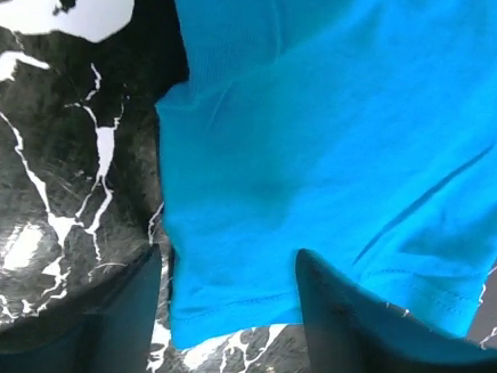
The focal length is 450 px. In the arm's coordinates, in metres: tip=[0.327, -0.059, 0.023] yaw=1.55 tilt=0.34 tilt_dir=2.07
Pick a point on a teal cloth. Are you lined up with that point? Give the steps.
Teal cloth: at (385, 103)
Spot straight below the gripper: (220, 236)
Gap right in the image: about 0.053 m
Gap up in the image: about 0.044 m
Image right, in the arm's axes = (cos(yaw), sin(yaw)) = (cos(1.55), sin(1.55)) = (0.021, 1.000)
Image up, in the arm's axes = (-sin(yaw), cos(yaw)) = (-1.000, 0.021)
Move = gap right * image right + gap up * image up = 0.053 * (0.021, 1.000) + 0.044 * (-1.000, 0.021) = (-0.043, 0.054) m
Target = tip + move = (0.327, -0.059) + (-0.043, 0.054) = (0.284, -0.005) m
Length of the move = sqrt((-0.043)^2 + 0.054^2) = 0.069 m
Lined up (within 0.02 m)? 0.069 >= 0.02, so no
